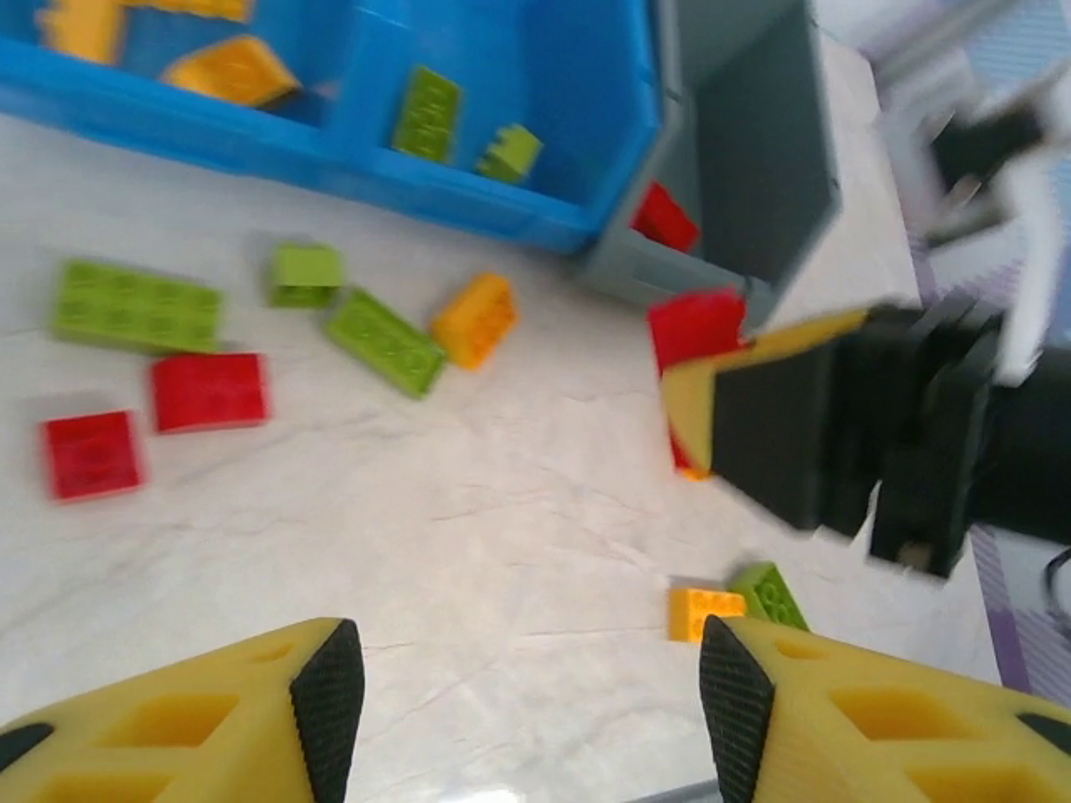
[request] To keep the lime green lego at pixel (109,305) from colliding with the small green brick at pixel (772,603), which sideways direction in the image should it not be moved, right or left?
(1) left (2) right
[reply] 2
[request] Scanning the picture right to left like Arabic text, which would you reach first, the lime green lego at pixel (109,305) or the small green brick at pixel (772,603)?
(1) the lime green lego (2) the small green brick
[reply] 2
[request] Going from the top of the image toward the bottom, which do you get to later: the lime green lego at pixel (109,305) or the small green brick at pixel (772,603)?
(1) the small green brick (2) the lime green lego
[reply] 1
